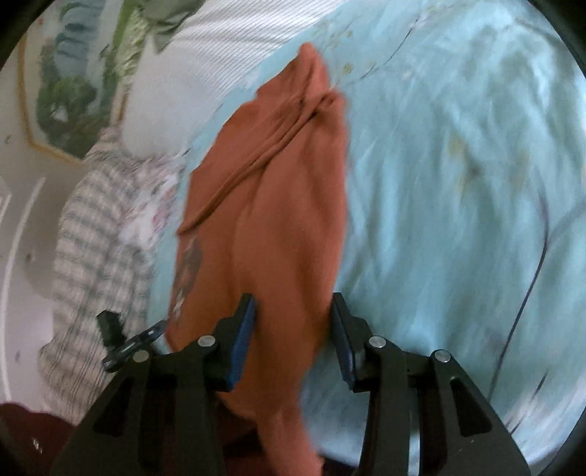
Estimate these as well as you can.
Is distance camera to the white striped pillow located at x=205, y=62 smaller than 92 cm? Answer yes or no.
Yes

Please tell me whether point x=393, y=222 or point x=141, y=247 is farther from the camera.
Point x=141, y=247

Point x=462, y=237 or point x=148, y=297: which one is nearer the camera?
Point x=462, y=237

